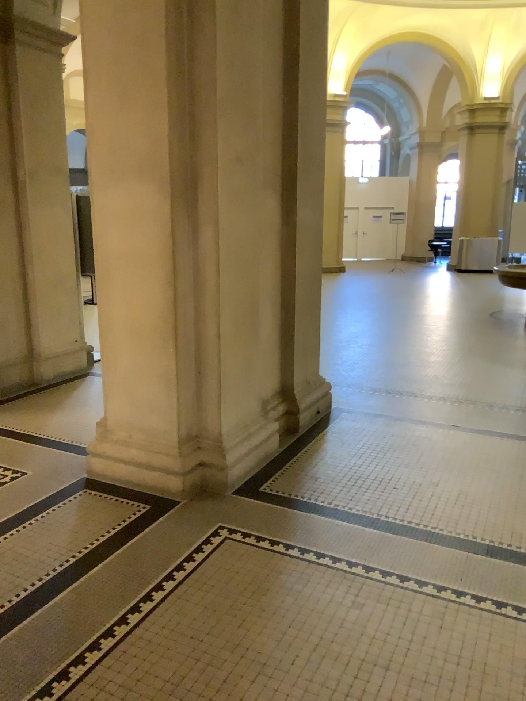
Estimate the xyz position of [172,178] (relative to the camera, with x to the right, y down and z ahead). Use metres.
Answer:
(-0.49, -0.90, 3.16)

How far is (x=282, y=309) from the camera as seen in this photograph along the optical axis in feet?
14.2

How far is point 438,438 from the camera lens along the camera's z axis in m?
4.16

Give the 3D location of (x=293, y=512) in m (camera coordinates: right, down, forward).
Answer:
(0.17, 0.91, 3.13)

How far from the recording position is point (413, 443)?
13.3ft

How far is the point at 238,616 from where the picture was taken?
2305mm

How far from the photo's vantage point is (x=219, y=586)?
2.49 metres

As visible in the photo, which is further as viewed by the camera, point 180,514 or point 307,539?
point 180,514

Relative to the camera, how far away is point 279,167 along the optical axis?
158 inches

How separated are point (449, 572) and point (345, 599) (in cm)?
52

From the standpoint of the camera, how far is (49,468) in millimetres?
3656

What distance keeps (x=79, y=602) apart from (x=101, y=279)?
181cm

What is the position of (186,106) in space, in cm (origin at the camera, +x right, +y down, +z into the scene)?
(-41, -127, 313)

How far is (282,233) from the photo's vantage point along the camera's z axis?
418 centimetres

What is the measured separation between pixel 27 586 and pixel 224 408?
1.43 m

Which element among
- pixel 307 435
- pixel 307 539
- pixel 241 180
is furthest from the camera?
pixel 307 435

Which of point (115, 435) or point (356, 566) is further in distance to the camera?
point (115, 435)

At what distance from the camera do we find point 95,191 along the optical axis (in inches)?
129

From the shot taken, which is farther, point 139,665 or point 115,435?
point 115,435

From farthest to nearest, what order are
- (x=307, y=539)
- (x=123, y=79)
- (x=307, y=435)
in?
(x=307, y=435) > (x=123, y=79) > (x=307, y=539)

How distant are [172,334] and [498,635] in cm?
213

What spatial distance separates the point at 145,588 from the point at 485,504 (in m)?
1.87

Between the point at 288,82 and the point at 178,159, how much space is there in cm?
126
